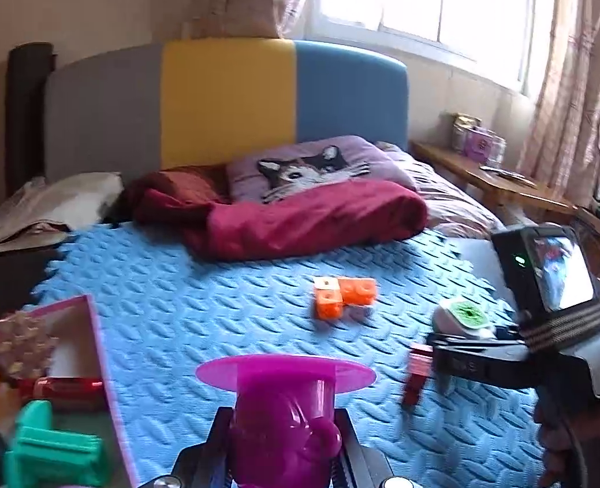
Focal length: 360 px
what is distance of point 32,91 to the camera around 82.9 cm
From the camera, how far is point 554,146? around 136.4 cm
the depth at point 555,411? around 16.8 cm
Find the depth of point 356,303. around 34.5 cm
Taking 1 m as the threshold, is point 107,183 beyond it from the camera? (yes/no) no
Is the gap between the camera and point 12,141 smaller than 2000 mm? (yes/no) yes
